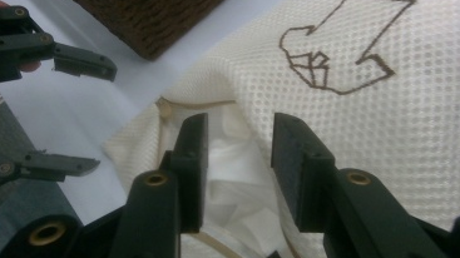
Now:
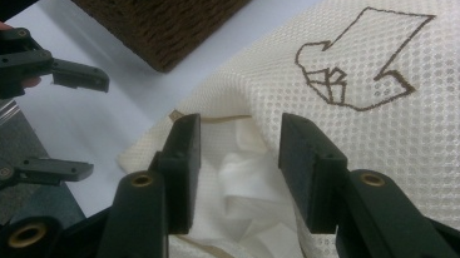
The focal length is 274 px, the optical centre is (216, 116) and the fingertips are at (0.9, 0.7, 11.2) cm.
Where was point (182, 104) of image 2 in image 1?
[169, 91]
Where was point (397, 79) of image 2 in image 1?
[378, 63]
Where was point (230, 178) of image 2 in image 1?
[215, 163]
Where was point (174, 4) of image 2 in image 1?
out of view
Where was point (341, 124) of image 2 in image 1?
[323, 108]
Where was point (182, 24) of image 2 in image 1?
[169, 10]
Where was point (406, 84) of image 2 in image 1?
[386, 68]
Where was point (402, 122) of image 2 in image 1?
[382, 104]
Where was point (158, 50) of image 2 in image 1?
[144, 37]
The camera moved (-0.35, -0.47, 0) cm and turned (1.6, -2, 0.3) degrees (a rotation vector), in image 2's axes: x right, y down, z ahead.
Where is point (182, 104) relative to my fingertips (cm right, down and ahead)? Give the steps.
In image 1: (169, 91)
Lens distortion: small
With the camera's turn undone = (169, 91) rotated by (-1.6, 2, -0.3) degrees = (179, 99)
Shift in y = 99 - 104 = -5 px, too small to triangulate
Estimated depth ≈ 22.2 cm
Right of the camera = (x - centre x) · depth / focal length = (182 - 216) · 22.2 / 274 = -2.8 cm
Down from the camera = (y - centre y) · depth / focal length = (104 - 116) · 22.2 / 274 = -1.0 cm
Offset = (right, down, depth) - fingertips = (-2.8, -1.0, 22.2) - (0.9, 0.7, 11.2) = (-3.7, -1.7, 11.0) cm
Between the fingers? no
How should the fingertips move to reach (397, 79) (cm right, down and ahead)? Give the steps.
In image 1: (378, 63)
Lens distortion: small
With the camera's turn undone = (378, 63) rotated by (-1.6, 2, -0.3) degrees = (390, 69)
Shift in y = 69 - 79 = -10 px
Pixels from centre = 69 - 116 = -47 px
Depth = (focal length · move down - pixels from centre · move ahead) / shift = (274 · (-0.47) - (-47) · 0) / (-10) = (-128.78 - 0) / (-10) = -128.78 / (-10) = 12.9 cm
Right of the camera = (x - centre x) · depth / focal length = (397 - 216) · 12.9 / 274 = 8.5 cm
Down from the camera = (y - centre y) · depth / focal length = (79 - 116) · 12.9 / 274 = -1.7 cm
Offset = (right, down, depth) - fingertips = (8.5, -1.7, 12.9) - (0.9, 0.7, 11.2) = (7.6, -2.4, 1.7) cm
Between the fingers? no
